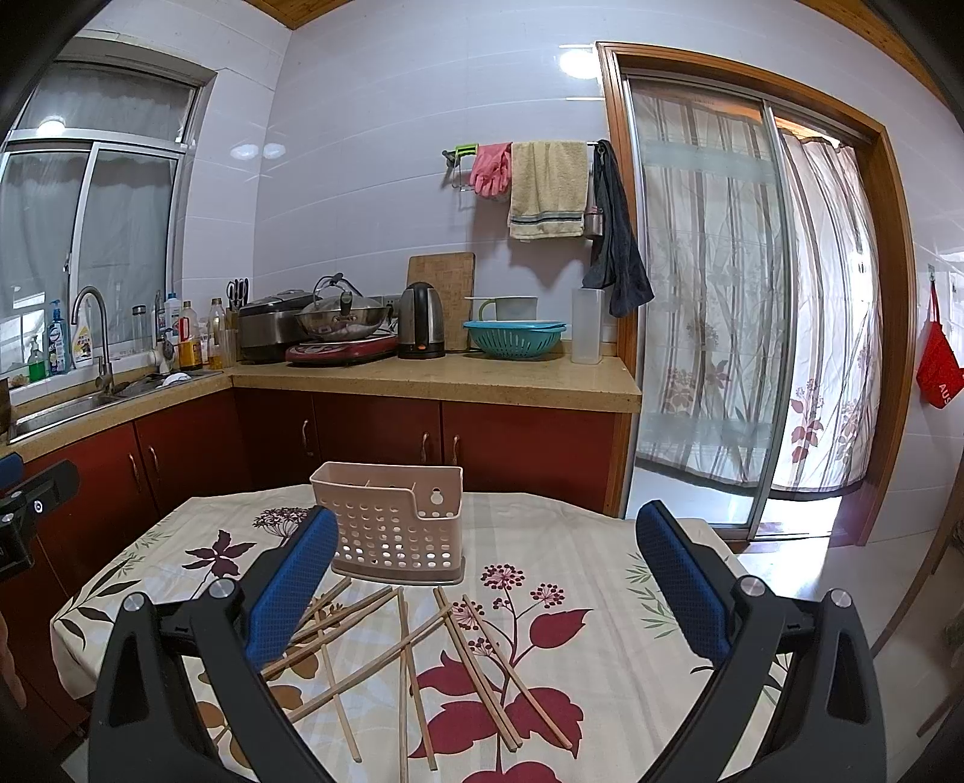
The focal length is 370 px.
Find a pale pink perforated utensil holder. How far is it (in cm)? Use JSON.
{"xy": [399, 526], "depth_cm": 41.2}
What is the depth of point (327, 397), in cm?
86.4
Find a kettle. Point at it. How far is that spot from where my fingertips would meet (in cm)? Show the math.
Where the fingertips would meet: at (488, 507), depth ≈ 12.9 cm
Kettle: at (420, 311), depth ≈ 104.0 cm
Forward = object depth − fingertip depth = 104.0 − 12.9 = 91.1 cm
Right of the fingertips ≈ -19.2 cm
Down from the fingertips ≈ -31.3 cm
Distance = √(forward² + right² + down²) = √(91.1² + (-19.2)² + (-31.3)²) = 98.2 cm
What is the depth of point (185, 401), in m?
0.788
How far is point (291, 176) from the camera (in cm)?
135.5
